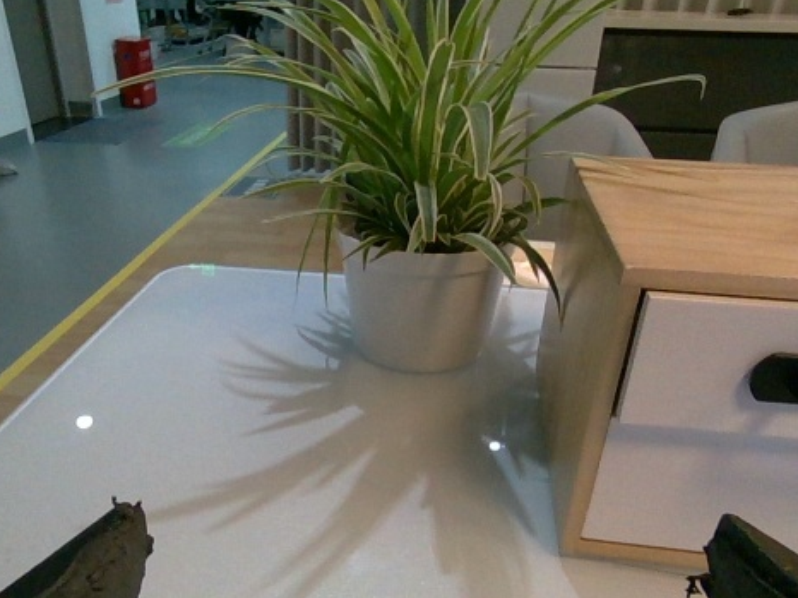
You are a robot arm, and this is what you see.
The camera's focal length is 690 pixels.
Question: to reach the drawer at pixel column 696, row 352 do the jaws go right? Write 1 for yes and 0 for no.
Answer: 1

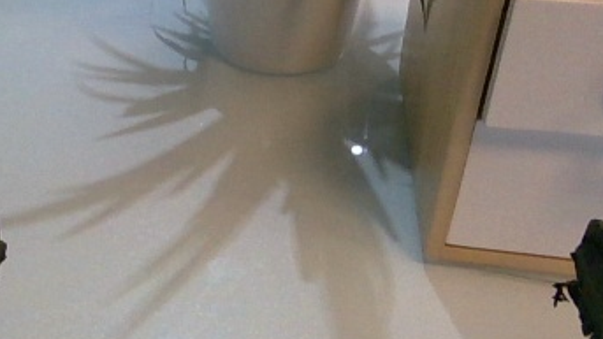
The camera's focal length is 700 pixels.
Question: to reach the drawer at pixel column 566, row 46 do the jaws go right? Write 1 for yes and 0 for no.
Answer: 1

